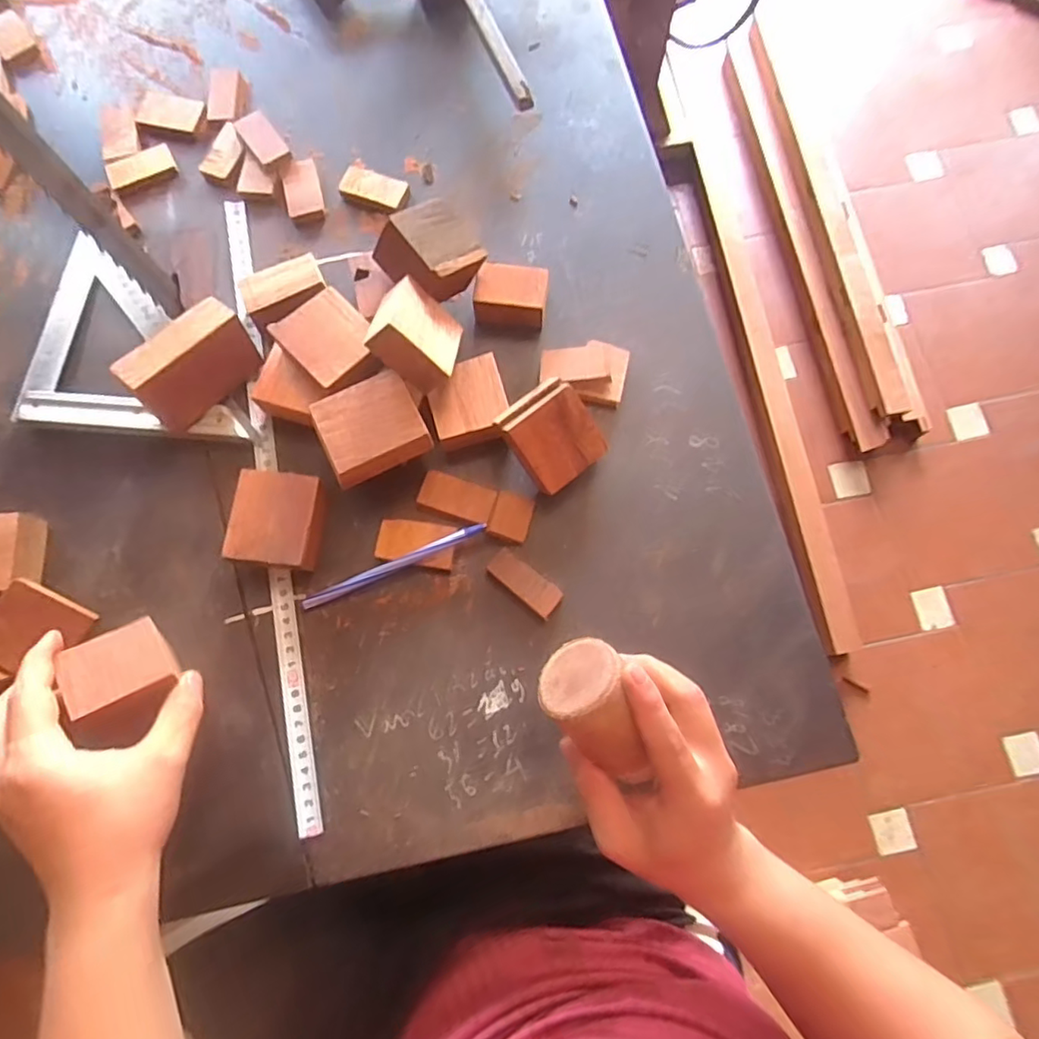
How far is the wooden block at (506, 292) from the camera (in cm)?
46.8
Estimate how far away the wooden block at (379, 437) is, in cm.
40.7
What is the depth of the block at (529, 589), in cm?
41.6
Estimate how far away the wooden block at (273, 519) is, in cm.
42.1
